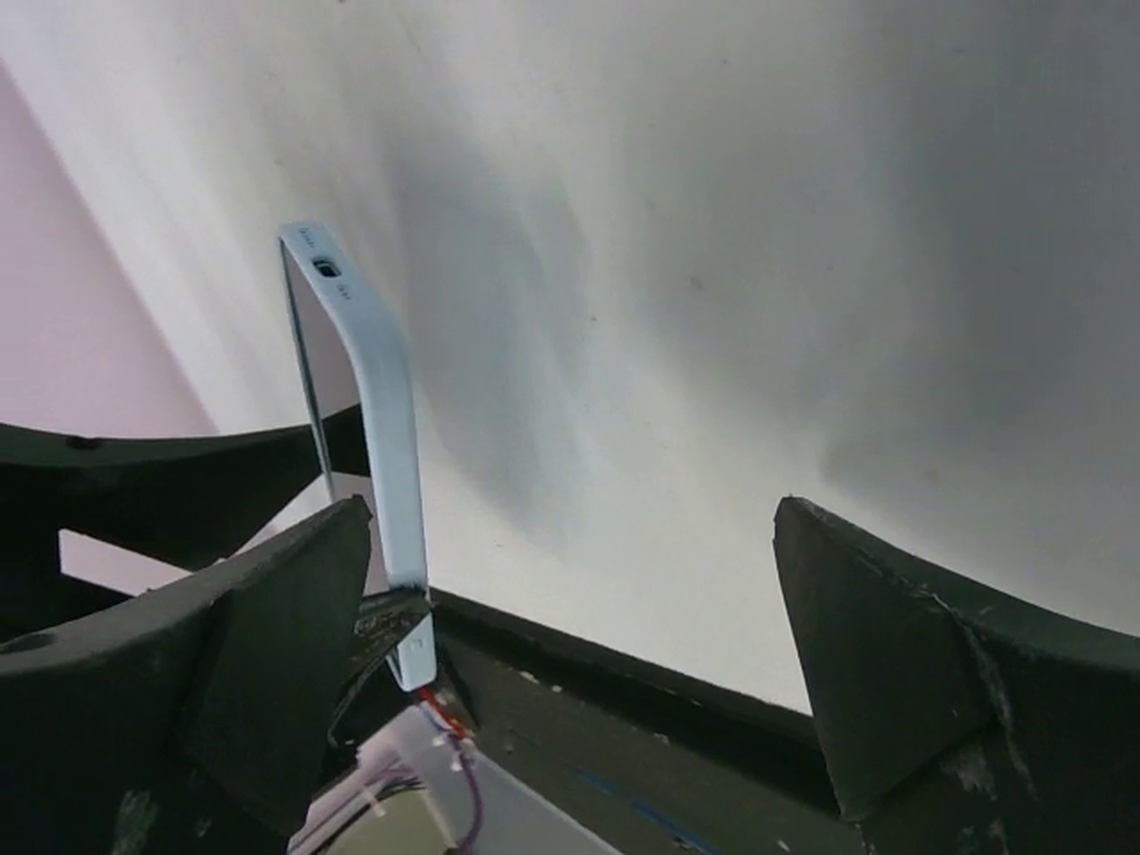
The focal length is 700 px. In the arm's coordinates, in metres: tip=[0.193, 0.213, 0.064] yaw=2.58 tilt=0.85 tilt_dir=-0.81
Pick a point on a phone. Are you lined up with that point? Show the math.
Phone: at (346, 333)
Spot straight below the gripper: (727, 407)
Gap right in the picture ≈ -0.057 m
Gap up in the picture ≈ 0.025 m
Picture right, in the arm's axes = (cos(yaw), sin(yaw)) = (cos(2.58), sin(2.58)) = (-0.846, 0.533)
Picture up, in the arm's axes = (-sin(yaw), cos(yaw)) = (-0.533, -0.846)
Move = gap right * picture right + gap up * picture up = -0.057 * (-0.846, 0.533) + 0.025 * (-0.533, -0.846) = (0.035, -0.052) m
Goal = tip + move = (0.193, 0.213) + (0.035, -0.052) = (0.228, 0.161) m
Distance to move = sqrt(0.035^2 + (-0.052)^2) = 0.063 m
Lined up (within 0.02 m)? 0.063 >= 0.02, so no
